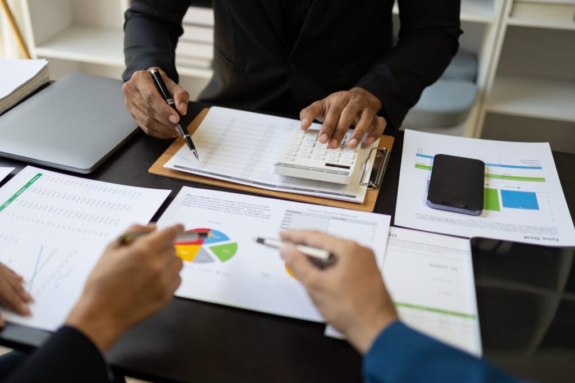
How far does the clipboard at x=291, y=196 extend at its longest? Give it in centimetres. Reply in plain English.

The longest measurement of the clipboard at x=291, y=196 is around 30.7cm.

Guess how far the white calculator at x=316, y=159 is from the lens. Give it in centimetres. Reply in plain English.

The distance from the camera to the white calculator at x=316, y=159 is 105.9cm.

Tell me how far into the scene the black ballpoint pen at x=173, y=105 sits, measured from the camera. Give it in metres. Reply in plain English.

Along the camera's viewing axis, the black ballpoint pen at x=173, y=105 is 1.135m out.

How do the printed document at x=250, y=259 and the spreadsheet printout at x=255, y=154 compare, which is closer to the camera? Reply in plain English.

Of the printed document at x=250, y=259 and the spreadsheet printout at x=255, y=154, the shallower in depth is the printed document.

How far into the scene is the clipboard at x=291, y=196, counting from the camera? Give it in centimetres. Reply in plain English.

Relative to the camera, the clipboard at x=291, y=196 sits at a depth of 102.5cm.

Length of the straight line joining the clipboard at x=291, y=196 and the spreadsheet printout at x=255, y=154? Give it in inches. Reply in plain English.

The distance separating the clipboard at x=291, y=196 and the spreadsheet printout at x=255, y=154 is roughly 4.3in.

